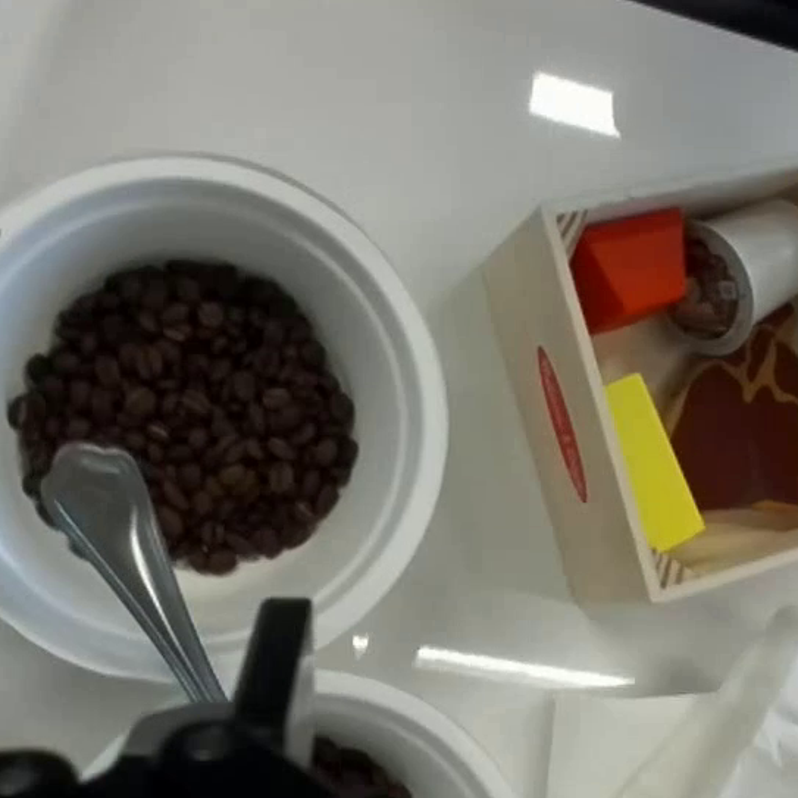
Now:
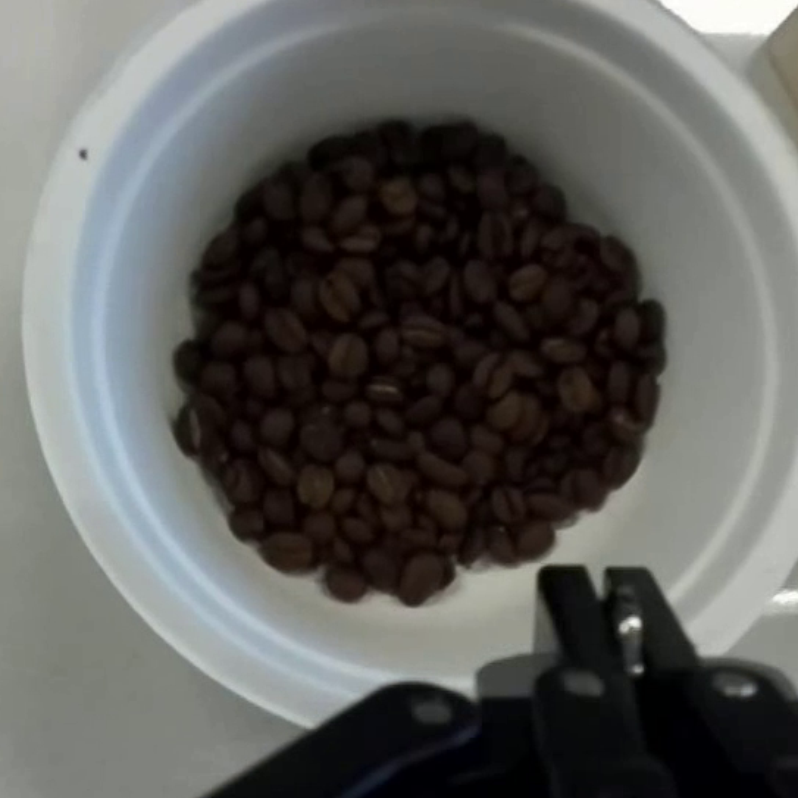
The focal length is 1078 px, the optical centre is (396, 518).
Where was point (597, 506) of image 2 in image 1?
[272, 556]
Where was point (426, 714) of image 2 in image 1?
on the gripper
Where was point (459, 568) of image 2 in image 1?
[167, 560]
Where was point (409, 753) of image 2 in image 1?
on the gripper
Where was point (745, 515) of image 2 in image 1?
[342, 574]
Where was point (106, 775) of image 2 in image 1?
out of view
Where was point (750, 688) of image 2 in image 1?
on the gripper
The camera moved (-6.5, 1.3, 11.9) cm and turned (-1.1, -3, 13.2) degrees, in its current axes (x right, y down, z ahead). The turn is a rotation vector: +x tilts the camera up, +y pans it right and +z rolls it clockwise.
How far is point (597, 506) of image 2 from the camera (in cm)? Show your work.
Same point in image 1: (272, 556)
Lens distortion: small
Corrected for the turn = (272, 556) rotated by (1.1, 3, -13.2) degrees = (338, 556)
Disparity in x = 338 - 597 = -259 px
Pixels from centre = 338 - 396 = -58 px
Depth = (focal length * move right - pixels from centre * move ahead) / disparity = (1078 * (-6.5) - (-58) * 11.9) / (-259) = (-7007 - (-690.2)) / (-259) = -6316.8 / (-259) = 24.4 cm
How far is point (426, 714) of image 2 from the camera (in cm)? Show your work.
Same point in image 1: it moves with the camera, so can't triangulate
Estimated depth ≈ 11.9 cm
